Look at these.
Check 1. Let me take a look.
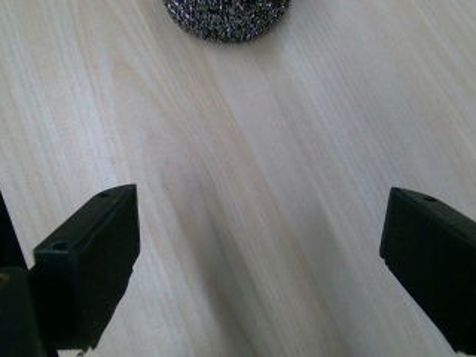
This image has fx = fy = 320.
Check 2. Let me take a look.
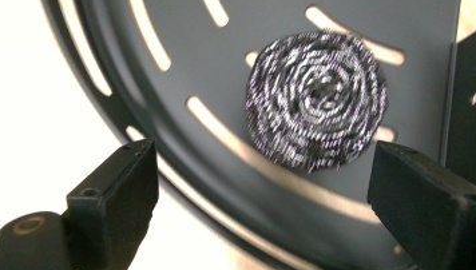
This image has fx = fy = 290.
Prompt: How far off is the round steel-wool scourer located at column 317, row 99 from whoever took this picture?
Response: Around 116mm.

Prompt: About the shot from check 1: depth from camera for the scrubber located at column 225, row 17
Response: About 129mm.

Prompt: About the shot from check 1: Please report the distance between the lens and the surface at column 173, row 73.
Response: Roughly 141mm from the viewpoint.

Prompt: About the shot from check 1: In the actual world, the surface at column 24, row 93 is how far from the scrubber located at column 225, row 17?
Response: Close to 96mm.

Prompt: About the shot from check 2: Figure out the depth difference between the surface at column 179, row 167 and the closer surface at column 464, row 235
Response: The surface at column 179, row 167 is 96mm farther back.

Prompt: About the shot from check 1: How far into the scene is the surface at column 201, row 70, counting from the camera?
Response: Estimated at 141mm.

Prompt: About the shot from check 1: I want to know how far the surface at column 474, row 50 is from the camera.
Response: 138mm from the camera.

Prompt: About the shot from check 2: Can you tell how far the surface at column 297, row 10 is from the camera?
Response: About 156mm from the camera.

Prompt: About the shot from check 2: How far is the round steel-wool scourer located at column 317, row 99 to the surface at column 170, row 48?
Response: About 91mm apart.

